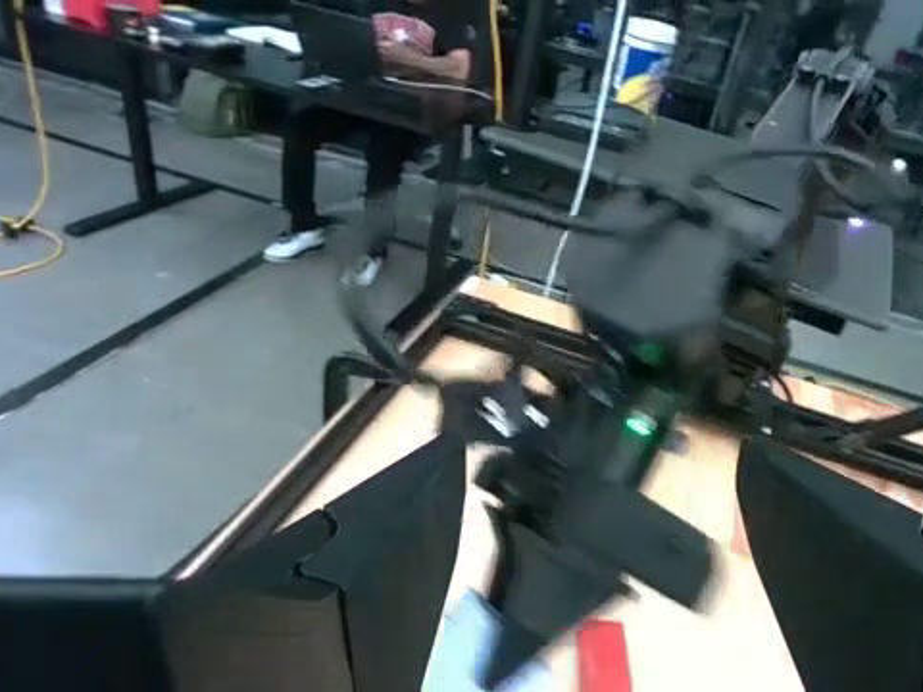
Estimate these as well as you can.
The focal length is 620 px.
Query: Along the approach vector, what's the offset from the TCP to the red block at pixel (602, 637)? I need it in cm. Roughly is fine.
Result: 28 centimeters
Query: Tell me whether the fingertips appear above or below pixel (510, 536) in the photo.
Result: Above
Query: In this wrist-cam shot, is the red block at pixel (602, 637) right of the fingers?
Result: Yep
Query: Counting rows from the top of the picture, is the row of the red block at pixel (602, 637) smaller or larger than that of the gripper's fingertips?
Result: Larger
